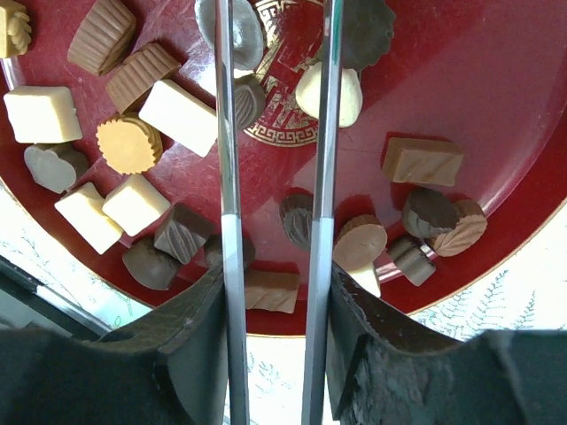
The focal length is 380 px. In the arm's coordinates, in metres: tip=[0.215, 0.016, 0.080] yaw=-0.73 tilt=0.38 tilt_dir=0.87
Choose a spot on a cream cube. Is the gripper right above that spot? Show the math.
Cream cube: at (136, 204)
Going straight down, the gripper lands at: (281, 186)
Offset right in the picture ≈ -0.077 m
Offset up in the picture ≈ -0.003 m
Picture right, in the arm's axes = (cos(yaw), sin(yaw)) = (cos(-0.73), sin(-0.73)) = (0.745, -0.667)
Picture up, in the arm's axes = (-sin(yaw), cos(yaw)) = (0.667, 0.745)
Move = offset right · picture right + offset up · picture up = -0.077 · (0.745, -0.667) + (-0.003) · (0.667, 0.745) = (-0.059, 0.049) m
New position = tip + move = (0.215, 0.016) + (-0.059, 0.049) = (0.156, 0.065) m
Length of the move = √((-0.059)² + 0.049²) = 0.077 m
Lined up (within 0.02 m)? 0.077 ≥ 0.02, so no
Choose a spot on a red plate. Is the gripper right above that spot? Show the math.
Red plate: at (504, 77)
Going straight down, the gripper lands at: (281, 186)
Offset right in the picture ≈ 0.109 m
Offset up in the picture ≈ 0.058 m
Picture right, in the arm's axes = (cos(yaw), sin(yaw)) = (cos(-0.73), sin(-0.73)) = (0.745, -0.667)
Picture up, in the arm's axes = (-sin(yaw), cos(yaw)) = (0.667, 0.745)
Move = offset right · picture right + offset up · picture up = 0.109 · (0.745, -0.667) + 0.058 · (0.667, 0.745) = (0.120, -0.029) m
New position = tip + move = (0.215, 0.016) + (0.120, -0.029) = (0.335, -0.013) m
Length of the move = √(0.120² + (-0.029)²) = 0.123 m
Lined up (within 0.02 m)? 0.123 ≥ 0.02, so no
